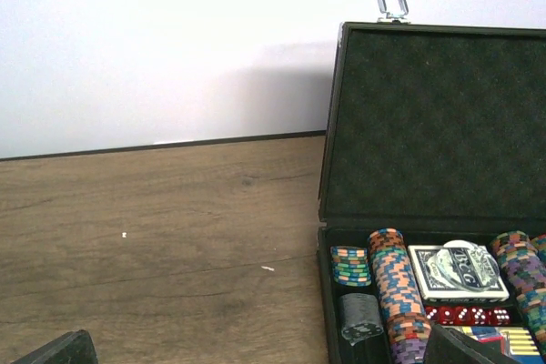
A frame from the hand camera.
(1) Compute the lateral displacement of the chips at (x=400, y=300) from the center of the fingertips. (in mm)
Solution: 136 mm right
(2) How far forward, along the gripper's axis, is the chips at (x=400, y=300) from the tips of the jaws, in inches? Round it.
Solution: 8 in
